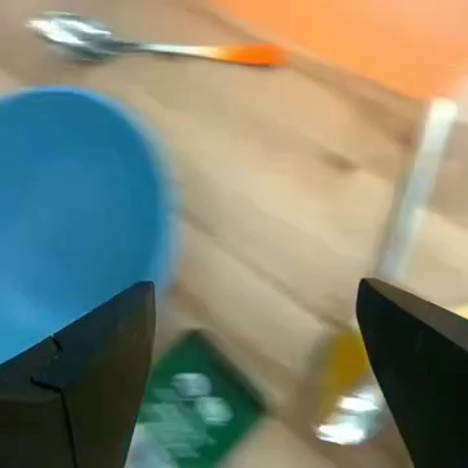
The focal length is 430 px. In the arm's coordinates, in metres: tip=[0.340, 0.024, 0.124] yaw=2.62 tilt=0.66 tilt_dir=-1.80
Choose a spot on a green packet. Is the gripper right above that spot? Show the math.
Green packet: pixel (190, 406)
Spot straight below the gripper: (297, 325)
Error right in the picture: about -0.051 m
Error up in the picture: about -0.040 m
Picture right, in the arm's axes = (cos(yaw), sin(yaw)) = (cos(2.62), sin(2.62)) = (-0.867, 0.498)
Picture up, in the arm's axes = (-sin(yaw), cos(yaw)) = (-0.498, -0.867)
Move = error right * picture right + error up * picture up = -0.051 * (-0.867, 0.498) + (-0.040) * (-0.498, -0.867) = (0.064, 0.009) m
New position = tip + move = (0.340, 0.024) + (0.064, 0.009) = (0.404, 0.033) m
Length of the move = sqrt(0.064^2 + 0.009^2) = 0.065 m
Lined up (within 0.02 m)? 0.065 >= 0.02, so no
